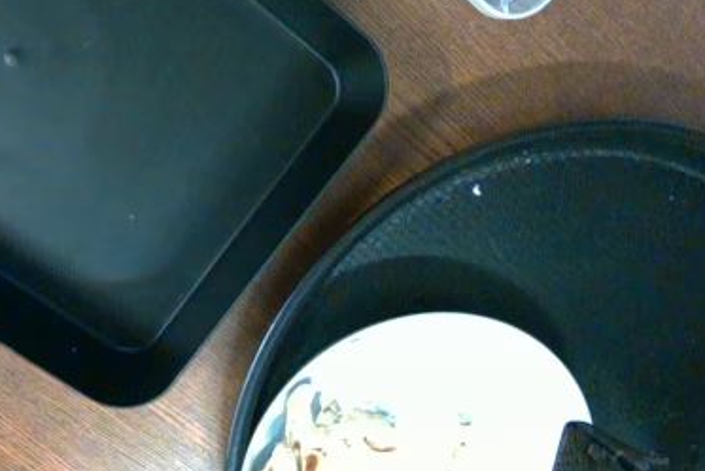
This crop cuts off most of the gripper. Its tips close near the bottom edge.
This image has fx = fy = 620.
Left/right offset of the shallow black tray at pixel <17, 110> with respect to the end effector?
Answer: 10.8 centimetres to the left.
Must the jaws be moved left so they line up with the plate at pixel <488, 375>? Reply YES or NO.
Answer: NO.
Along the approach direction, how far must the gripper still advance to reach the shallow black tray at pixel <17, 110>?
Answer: 19.6 centimetres.
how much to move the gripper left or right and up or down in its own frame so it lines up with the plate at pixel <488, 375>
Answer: 11.6 centimetres to the right; 12.8 centimetres down.
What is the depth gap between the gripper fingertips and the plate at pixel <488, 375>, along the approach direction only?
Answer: 18.3 centimetres.
